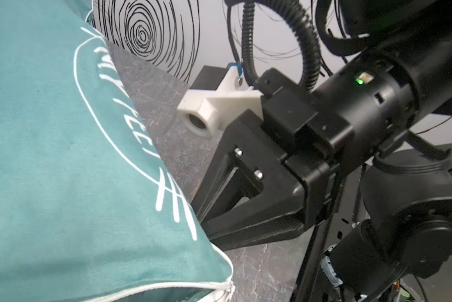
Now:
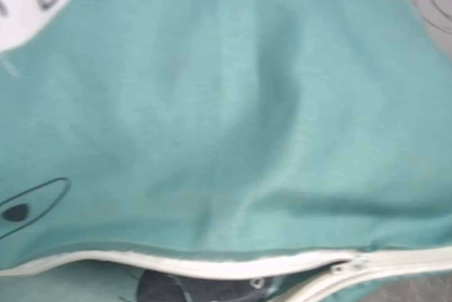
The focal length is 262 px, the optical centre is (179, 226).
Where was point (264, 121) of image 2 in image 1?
out of view
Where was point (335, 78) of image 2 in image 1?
[8, 183]
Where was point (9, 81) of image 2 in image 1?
out of view
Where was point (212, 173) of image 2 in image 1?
out of view
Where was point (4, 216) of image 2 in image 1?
out of view
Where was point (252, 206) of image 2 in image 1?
out of view
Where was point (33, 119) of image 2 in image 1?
out of view
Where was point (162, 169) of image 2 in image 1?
out of view
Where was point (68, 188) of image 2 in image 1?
out of view
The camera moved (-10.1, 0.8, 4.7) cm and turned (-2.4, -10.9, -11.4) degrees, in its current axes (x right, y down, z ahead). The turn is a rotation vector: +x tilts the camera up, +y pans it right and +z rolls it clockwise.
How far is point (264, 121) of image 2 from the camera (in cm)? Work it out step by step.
Same point in image 1: out of view, so can't triangulate
Depth ≈ 8.8 cm
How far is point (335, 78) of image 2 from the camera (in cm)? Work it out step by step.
Same point in image 1: (8, 183)
Lens distortion: small, but non-square pixels can throw off triangulation
Depth ≈ 8.6 cm
